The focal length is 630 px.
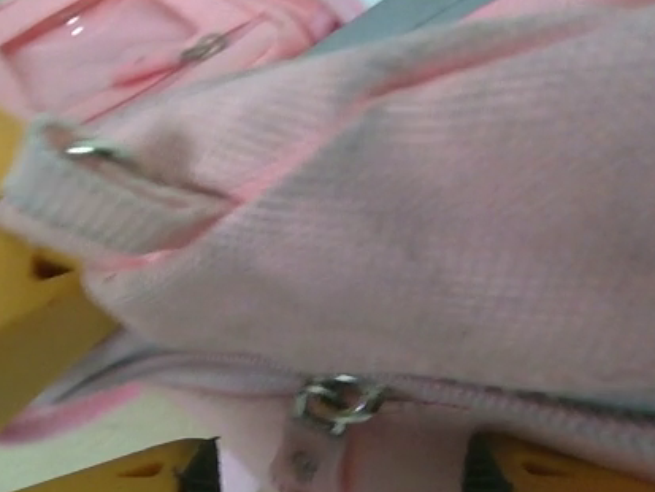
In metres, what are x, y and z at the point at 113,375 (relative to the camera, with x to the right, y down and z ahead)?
(-0.039, 0.024, 0.115)

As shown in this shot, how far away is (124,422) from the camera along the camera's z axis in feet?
0.90

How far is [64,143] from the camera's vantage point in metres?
0.07

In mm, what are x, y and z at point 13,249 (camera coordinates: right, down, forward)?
(-46, 1, 91)

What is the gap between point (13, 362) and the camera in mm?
91

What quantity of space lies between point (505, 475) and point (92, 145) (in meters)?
0.06

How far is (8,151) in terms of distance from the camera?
3.97 inches

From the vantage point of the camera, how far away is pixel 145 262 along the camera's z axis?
66 millimetres

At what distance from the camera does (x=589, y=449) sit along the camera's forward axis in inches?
2.94

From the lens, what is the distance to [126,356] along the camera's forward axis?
112 mm

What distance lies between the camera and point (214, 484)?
0.300ft

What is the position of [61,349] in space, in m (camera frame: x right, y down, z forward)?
(-0.042, 0.016, 0.099)

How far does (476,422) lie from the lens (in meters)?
0.09
